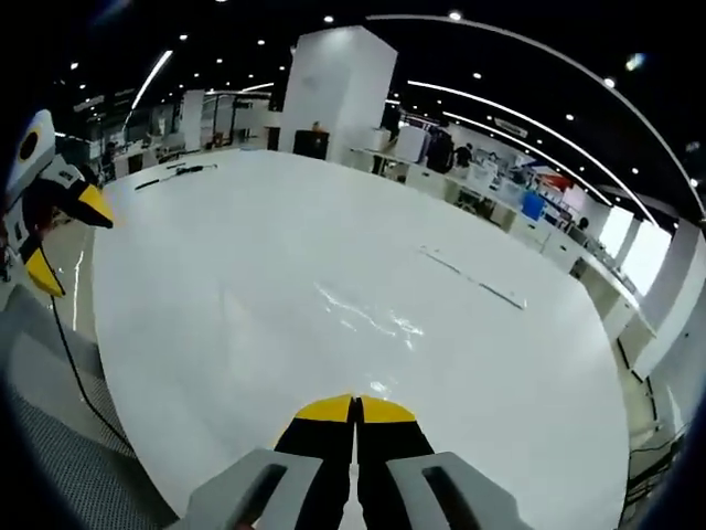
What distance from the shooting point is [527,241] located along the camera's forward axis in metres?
1.69

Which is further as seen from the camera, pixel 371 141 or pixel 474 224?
pixel 371 141

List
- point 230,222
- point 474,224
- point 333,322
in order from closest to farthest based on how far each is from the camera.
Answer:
point 333,322
point 230,222
point 474,224

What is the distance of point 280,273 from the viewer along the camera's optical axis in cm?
34.2

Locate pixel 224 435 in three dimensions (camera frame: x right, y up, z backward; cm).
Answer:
(-11.3, -13.4, -14.9)

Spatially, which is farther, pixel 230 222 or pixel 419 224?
pixel 419 224

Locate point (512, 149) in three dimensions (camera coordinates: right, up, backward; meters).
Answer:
(3.664, 3.074, -3.797)

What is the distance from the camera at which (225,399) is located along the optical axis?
177 millimetres

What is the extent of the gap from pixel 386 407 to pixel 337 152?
2.68 m

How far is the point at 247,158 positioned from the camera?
1078 millimetres

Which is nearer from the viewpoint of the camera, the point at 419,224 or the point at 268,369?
the point at 268,369

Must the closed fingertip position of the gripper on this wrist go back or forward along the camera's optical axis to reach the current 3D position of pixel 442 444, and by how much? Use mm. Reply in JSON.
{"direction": "forward", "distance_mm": 51}

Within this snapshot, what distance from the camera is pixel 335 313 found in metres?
0.30

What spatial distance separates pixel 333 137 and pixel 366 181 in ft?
5.42

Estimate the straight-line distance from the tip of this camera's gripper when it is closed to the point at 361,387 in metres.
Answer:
0.11

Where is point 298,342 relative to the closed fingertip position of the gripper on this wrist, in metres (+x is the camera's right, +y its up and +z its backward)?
(-0.073, -0.012, -0.123)

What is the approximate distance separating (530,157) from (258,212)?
6.00m

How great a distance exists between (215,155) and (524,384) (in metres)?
1.73

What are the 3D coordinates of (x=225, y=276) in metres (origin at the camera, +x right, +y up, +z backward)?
(-0.190, 0.009, -0.309)

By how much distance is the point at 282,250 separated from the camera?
394 millimetres

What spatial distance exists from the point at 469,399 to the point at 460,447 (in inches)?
2.54

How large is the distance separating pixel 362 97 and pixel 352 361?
285.0cm

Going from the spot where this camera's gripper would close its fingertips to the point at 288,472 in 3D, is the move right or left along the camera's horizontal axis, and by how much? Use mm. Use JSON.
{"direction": "left", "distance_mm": 28}

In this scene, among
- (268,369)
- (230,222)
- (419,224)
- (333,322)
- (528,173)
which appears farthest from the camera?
(528,173)

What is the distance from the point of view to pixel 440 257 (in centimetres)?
48.9

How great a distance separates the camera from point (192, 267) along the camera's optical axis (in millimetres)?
309

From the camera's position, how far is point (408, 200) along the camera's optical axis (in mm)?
826
